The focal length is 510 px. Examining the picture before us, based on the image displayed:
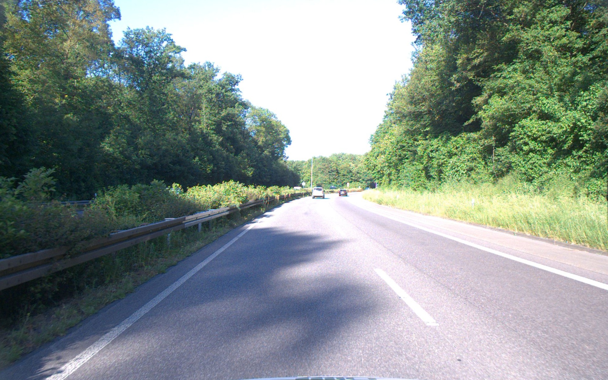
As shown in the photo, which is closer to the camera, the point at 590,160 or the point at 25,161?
the point at 590,160

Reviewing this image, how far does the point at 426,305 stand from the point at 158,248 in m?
6.77

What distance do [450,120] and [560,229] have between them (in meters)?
31.6

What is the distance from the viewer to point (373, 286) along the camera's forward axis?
8.16 m

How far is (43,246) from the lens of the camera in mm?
6091

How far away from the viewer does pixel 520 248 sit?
14.0m

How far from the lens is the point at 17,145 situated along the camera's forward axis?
35066 millimetres

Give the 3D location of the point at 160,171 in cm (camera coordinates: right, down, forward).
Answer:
(-1987, -201, 6846)

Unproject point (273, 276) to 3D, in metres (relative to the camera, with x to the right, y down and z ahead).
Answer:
(-0.62, 1.50, 8.97)

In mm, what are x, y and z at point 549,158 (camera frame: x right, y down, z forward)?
(11851, -1339, 25219)

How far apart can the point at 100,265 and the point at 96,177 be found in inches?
1878

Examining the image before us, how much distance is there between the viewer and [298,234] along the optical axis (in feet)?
57.4

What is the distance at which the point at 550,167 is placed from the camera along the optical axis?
24.7m

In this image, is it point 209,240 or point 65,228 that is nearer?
point 65,228

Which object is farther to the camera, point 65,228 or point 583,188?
point 583,188

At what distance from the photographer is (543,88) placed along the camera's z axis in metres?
26.7

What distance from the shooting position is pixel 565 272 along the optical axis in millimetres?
9931

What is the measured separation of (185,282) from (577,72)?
79.2 feet

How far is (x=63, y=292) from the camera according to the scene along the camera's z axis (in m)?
7.29

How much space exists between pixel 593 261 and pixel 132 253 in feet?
32.6

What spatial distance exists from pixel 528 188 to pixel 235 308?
20.4m

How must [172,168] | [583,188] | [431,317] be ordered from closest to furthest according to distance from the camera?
[431,317] < [583,188] < [172,168]

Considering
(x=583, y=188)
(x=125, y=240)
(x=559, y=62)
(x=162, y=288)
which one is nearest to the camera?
(x=162, y=288)
